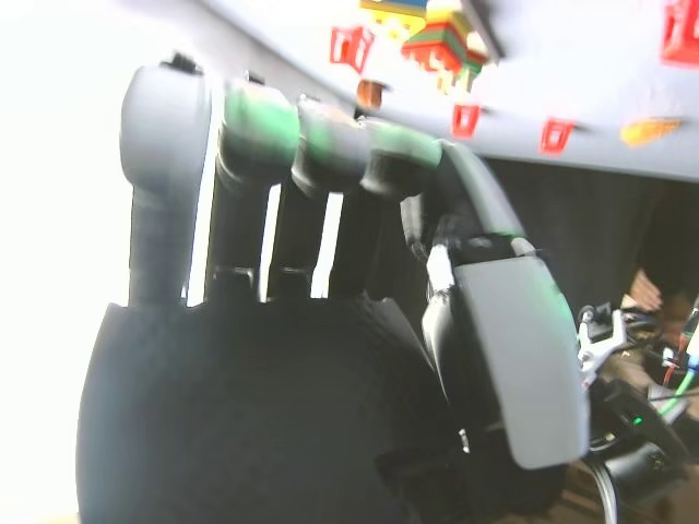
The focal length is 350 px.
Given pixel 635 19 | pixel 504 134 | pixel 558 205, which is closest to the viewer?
pixel 635 19

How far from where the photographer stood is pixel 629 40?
11.45 inches

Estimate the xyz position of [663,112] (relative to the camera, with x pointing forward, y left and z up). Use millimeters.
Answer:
(407, -384, 197)

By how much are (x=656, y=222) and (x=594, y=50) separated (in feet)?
3.146

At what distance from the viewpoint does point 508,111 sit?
51.6 cm

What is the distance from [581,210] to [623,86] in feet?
2.185

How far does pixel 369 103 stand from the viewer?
516mm

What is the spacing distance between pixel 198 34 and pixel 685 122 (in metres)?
0.616

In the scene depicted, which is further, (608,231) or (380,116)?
(608,231)

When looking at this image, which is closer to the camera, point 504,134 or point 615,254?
point 504,134

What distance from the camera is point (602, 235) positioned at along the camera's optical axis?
95.6 cm

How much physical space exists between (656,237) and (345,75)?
1071 millimetres

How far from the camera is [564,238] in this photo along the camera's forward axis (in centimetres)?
94.6

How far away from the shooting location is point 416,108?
1.934ft

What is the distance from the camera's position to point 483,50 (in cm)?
32.8

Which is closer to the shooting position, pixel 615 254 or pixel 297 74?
pixel 297 74

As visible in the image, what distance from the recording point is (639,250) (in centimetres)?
97.5

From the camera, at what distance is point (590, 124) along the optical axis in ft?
1.641

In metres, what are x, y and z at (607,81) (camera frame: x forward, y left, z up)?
(0.366, -0.281, 0.210)

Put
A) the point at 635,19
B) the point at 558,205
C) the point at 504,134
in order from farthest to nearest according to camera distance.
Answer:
1. the point at 558,205
2. the point at 504,134
3. the point at 635,19

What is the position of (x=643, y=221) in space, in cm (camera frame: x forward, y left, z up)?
(96.7, -84.2, 14.8)

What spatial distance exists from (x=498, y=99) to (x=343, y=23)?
0.248 m
